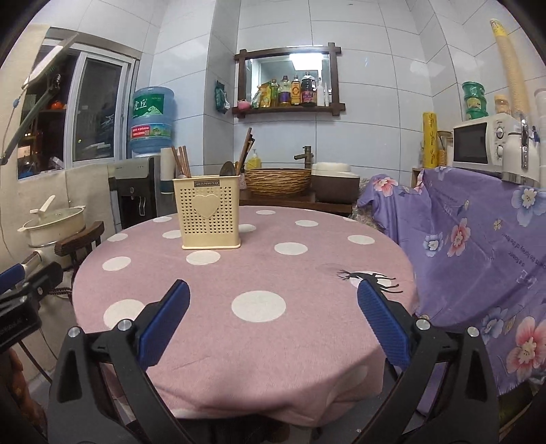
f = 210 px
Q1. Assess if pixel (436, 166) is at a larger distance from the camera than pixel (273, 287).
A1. yep

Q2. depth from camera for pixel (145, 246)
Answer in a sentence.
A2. From the look of it, pixel (145, 246) is 45 cm from the camera.

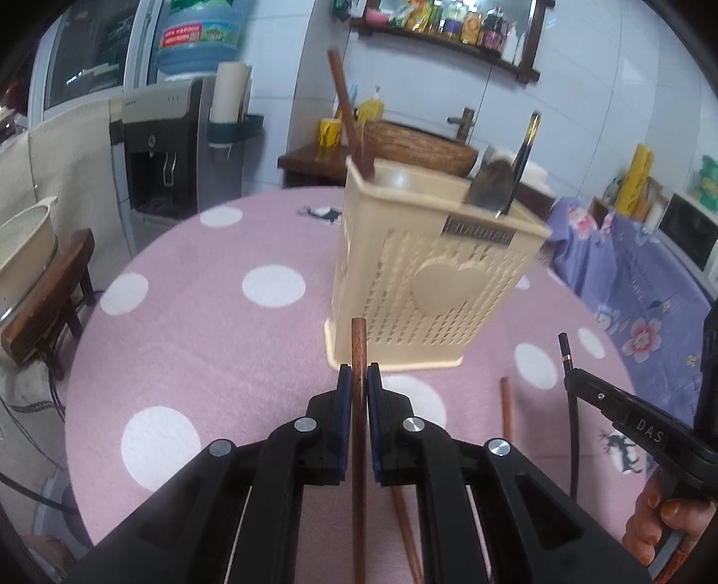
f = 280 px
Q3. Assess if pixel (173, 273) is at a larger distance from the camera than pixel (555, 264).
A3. nope

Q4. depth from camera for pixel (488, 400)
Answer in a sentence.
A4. From the look of it, pixel (488, 400) is 23 cm from the camera.

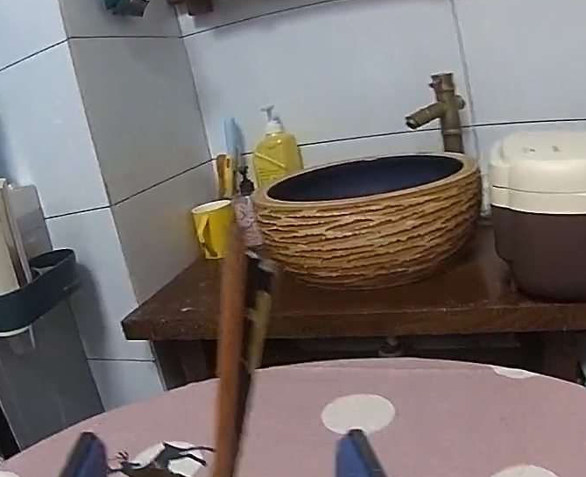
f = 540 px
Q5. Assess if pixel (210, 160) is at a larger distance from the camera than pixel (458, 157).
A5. yep

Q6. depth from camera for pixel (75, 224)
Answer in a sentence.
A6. From the look of it, pixel (75, 224) is 92 cm from the camera.

